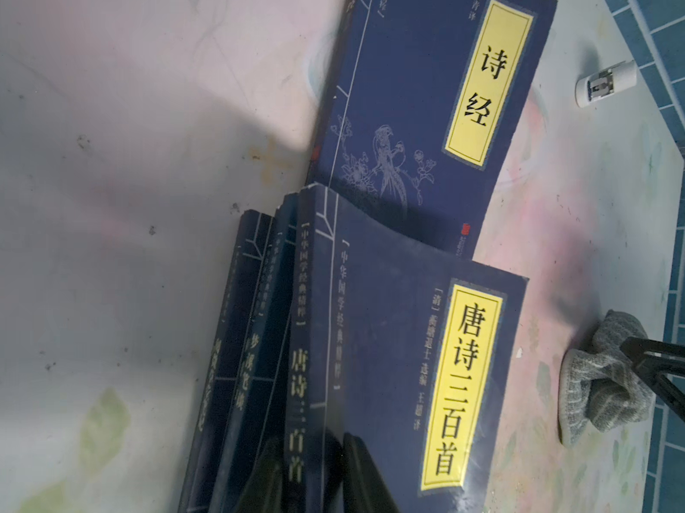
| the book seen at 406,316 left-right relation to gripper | right |
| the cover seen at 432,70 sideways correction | 74mm to the right |
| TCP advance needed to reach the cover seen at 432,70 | 150mm |
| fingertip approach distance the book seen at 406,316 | 37mm |
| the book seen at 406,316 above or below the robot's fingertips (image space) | above |
